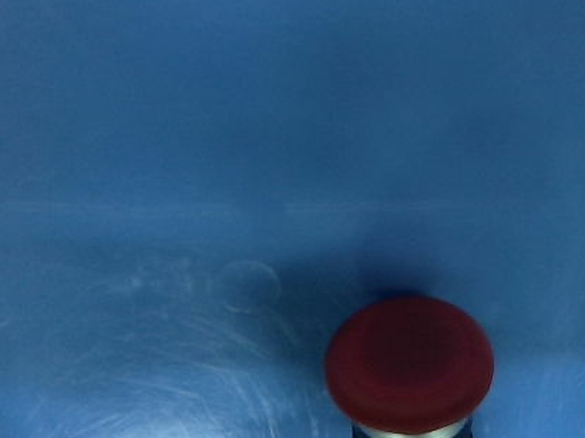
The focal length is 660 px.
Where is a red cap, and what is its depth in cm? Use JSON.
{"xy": [410, 363], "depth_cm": 14.8}
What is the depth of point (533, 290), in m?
0.169
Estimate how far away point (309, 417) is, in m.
0.190
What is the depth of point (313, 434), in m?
0.194
